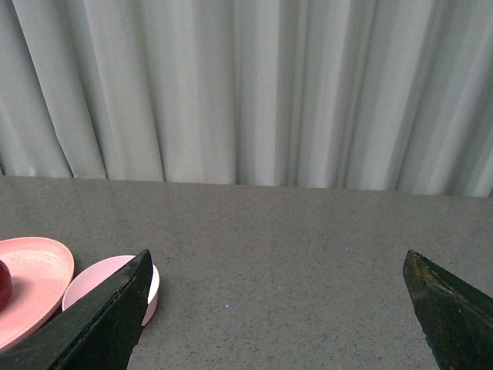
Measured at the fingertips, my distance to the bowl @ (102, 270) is 0.412 m.
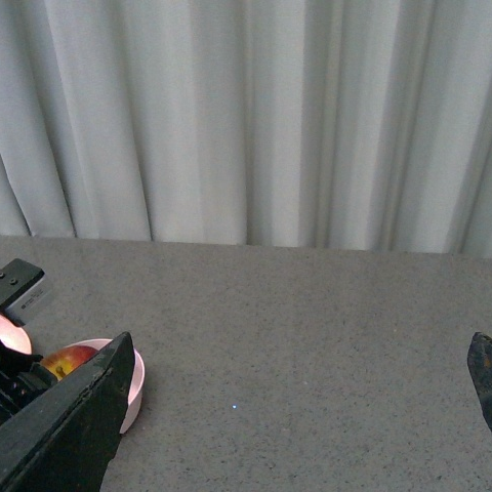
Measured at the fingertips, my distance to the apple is 0.382 m.
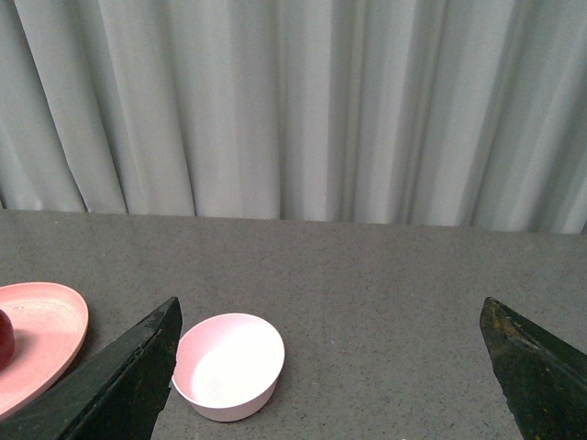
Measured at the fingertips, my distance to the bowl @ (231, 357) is 0.377 m.
